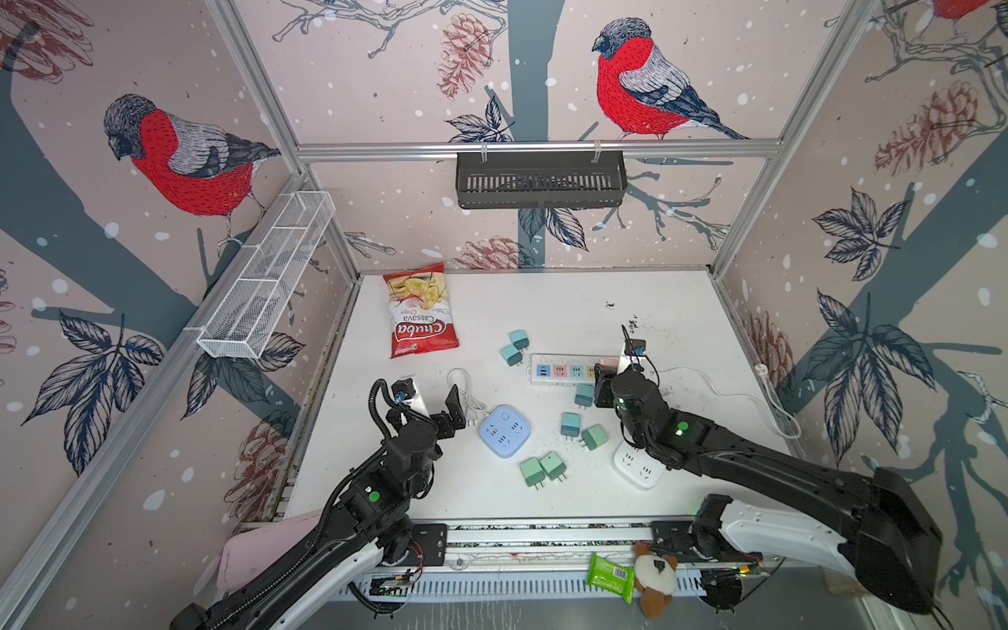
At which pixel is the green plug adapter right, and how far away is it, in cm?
(554, 468), 82.0 cm
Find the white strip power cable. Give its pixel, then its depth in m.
(659, 338), 1.068 m
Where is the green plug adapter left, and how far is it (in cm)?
(531, 468), 83.5 cm
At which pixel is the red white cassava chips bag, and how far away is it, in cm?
(421, 321), 106.1 cm
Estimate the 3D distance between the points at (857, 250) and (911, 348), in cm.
19.9
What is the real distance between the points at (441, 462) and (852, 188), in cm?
101.3
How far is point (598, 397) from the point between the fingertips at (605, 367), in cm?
11.0
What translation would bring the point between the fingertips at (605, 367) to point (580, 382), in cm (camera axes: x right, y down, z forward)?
-3.1, 5.9, 13.1
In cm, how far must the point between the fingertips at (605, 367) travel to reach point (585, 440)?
18.7
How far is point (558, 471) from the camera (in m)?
0.822
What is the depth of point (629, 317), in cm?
111.1
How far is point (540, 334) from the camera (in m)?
1.065
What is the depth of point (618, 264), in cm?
127.9
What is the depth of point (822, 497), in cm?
45.0
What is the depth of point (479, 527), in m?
0.781
